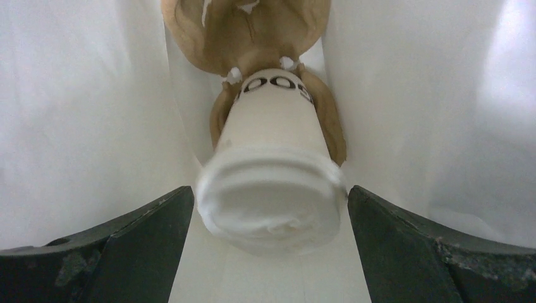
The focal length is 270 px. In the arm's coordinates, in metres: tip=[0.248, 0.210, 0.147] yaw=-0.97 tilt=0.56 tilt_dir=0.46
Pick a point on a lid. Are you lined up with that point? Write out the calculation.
Lid: at (270, 192)
Going straight down, the gripper lands at: (269, 188)
Gap right in the picture ≈ 0.000 m
Gap up in the picture ≈ 0.005 m
Picture right, in the arm's axes = (cos(yaw), sin(yaw)) = (cos(-0.97), sin(-0.97)) = (0.565, -0.825)
Picture up, in the arm's axes = (-sin(yaw), cos(yaw)) = (0.825, 0.565)
Move = gap right · picture right + gap up · picture up = 0.000 · (0.565, -0.825) + 0.005 · (0.825, 0.565) = (0.004, 0.003) m
New position = tip + move = (0.248, 0.210) + (0.004, 0.003) = (0.252, 0.213) m
Length of the move = √(0.004² + 0.003²) = 0.005 m
Lined up (within 0.02 m)? 0.005 < 0.02, so yes
